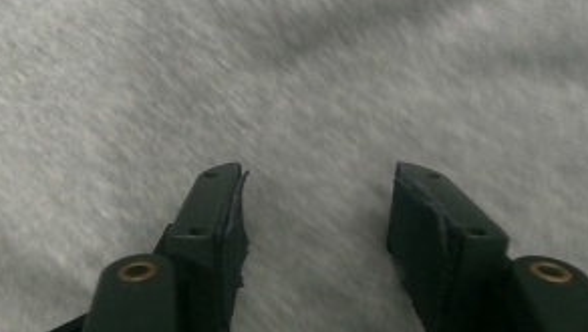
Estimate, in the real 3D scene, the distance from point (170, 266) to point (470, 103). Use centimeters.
Approximately 9.3 centimeters.
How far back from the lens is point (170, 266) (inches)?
2.7 inches or so.
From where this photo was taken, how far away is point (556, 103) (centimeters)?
Point (556, 103) sits about 12.3 centimeters away.
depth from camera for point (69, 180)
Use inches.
It's 4.5 inches away.
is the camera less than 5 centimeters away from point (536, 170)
no
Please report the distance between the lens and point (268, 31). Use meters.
That's 0.130 meters.
